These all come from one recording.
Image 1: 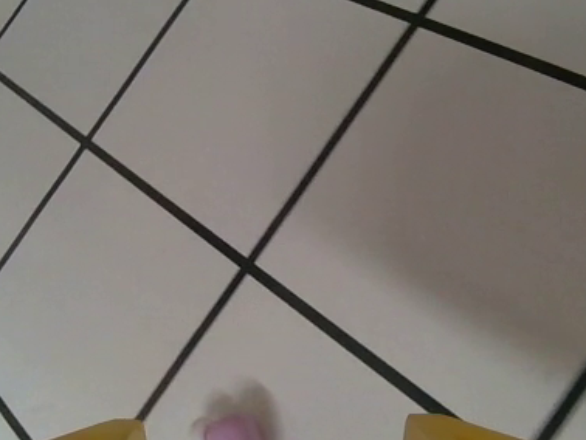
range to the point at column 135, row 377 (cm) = 20.7
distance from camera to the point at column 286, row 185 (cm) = 20.8
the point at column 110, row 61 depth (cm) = 26.4
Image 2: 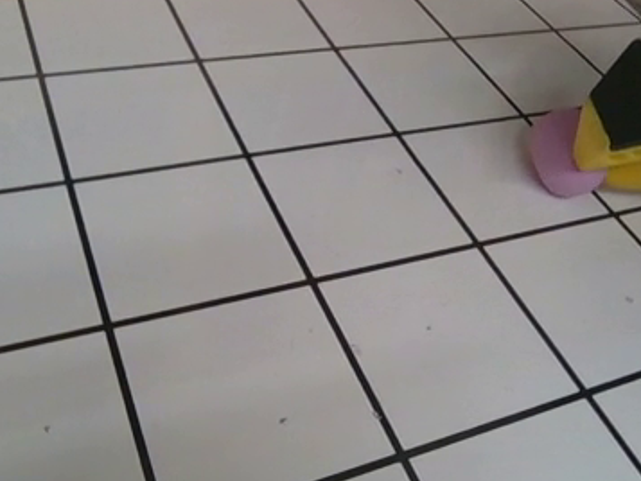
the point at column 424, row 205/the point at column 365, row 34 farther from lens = point at column 365, row 34
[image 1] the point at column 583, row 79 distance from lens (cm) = 17.9
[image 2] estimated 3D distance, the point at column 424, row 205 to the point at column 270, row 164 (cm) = 9.2
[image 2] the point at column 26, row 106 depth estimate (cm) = 41.8
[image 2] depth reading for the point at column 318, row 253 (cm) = 36.8
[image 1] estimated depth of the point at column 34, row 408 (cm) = 22.1
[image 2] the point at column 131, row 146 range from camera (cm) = 40.6
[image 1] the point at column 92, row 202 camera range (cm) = 24.1
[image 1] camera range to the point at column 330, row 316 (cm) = 18.7
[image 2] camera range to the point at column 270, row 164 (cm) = 41.2
